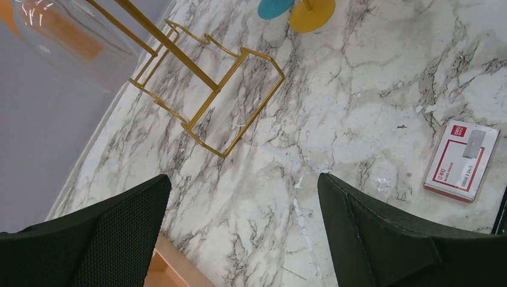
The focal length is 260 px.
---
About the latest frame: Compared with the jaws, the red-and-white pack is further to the right in the image.
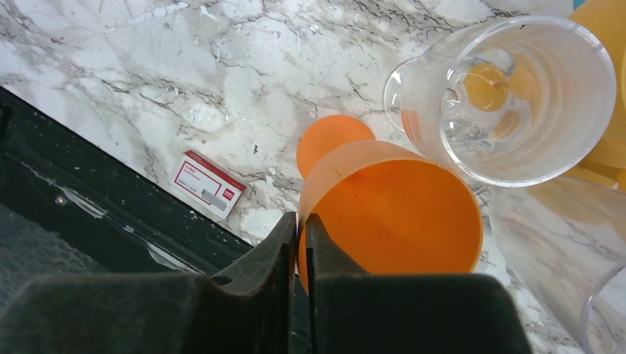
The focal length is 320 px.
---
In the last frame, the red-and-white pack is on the left.
